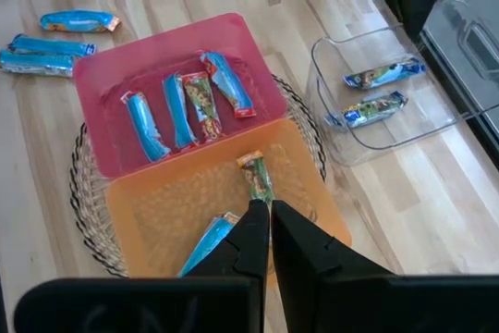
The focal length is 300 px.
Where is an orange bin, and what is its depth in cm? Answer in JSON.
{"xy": [165, 200], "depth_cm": 42.6}
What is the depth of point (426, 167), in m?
0.458
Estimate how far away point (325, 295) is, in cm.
5.8
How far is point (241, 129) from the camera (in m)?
0.454
